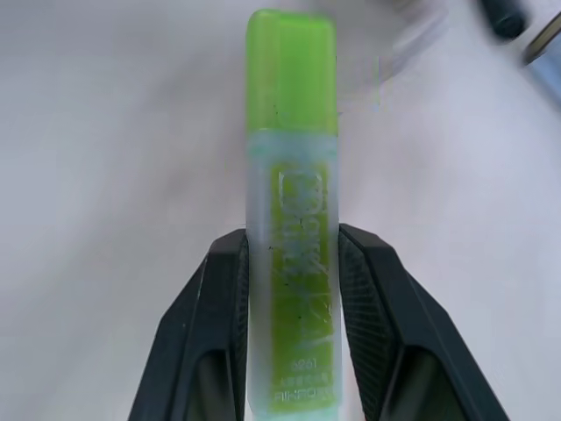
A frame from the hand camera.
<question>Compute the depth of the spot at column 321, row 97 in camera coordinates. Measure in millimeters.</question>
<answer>93 mm</answer>
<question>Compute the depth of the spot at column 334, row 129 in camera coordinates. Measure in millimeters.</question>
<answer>94 mm</answer>
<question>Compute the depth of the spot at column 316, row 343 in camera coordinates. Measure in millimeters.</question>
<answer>90 mm</answer>
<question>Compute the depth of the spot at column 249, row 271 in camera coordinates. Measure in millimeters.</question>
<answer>90 mm</answer>
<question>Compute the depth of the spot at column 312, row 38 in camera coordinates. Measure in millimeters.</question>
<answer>93 mm</answer>
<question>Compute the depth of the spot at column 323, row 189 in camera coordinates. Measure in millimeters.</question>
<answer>91 mm</answer>
